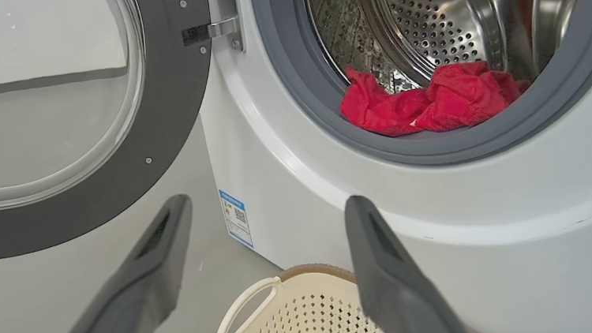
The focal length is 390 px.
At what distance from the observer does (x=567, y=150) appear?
306 mm

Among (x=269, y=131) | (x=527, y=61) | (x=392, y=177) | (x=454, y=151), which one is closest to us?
(x=454, y=151)

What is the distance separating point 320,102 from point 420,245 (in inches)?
7.43

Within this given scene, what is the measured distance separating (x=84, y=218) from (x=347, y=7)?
0.55 m

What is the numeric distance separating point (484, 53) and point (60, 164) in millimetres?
641

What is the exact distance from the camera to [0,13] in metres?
0.31

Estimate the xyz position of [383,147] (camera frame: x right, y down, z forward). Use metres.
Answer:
(0.089, -0.020, 0.416)

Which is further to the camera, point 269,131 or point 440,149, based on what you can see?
point 269,131

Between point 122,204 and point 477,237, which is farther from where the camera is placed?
point 122,204

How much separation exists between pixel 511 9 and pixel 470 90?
0.30m

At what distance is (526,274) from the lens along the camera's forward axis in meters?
0.36

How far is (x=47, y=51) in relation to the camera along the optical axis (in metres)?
0.35

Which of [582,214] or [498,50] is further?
[498,50]

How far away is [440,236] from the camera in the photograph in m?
0.40

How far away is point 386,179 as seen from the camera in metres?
0.43

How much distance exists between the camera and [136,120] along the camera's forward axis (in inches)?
16.84

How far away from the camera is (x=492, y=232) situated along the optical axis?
371 millimetres

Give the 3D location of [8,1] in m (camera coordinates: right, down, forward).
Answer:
(-0.255, -0.147, 0.315)

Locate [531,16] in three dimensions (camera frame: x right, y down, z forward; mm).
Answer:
(335, -214, 588)

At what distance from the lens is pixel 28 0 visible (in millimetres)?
325

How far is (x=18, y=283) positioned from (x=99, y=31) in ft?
1.97

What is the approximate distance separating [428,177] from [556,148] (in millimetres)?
113

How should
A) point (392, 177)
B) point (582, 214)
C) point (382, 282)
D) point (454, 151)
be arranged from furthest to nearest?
point (392, 177) → point (454, 151) → point (582, 214) → point (382, 282)
